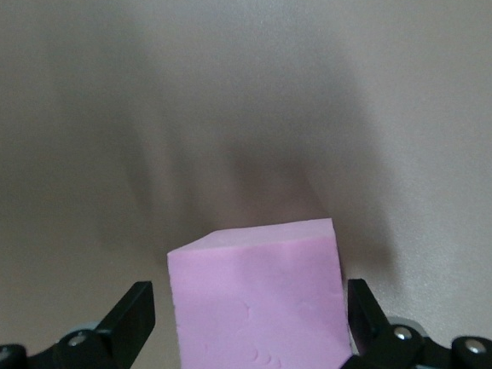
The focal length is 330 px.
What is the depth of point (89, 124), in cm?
19.0
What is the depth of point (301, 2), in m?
0.18
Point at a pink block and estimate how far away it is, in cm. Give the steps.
Location: (258, 290)
Edge pixels: (175, 311), (342, 292)
Size in pixels = sqrt((342 - 175)**2 + (311 - 292)**2) = 168 px
Actual size ~ 5.7 cm
Depth = focal length * actual size / size in pixels = 330 * 5.7 / 168 = 11.2 cm
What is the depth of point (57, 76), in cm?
19.4
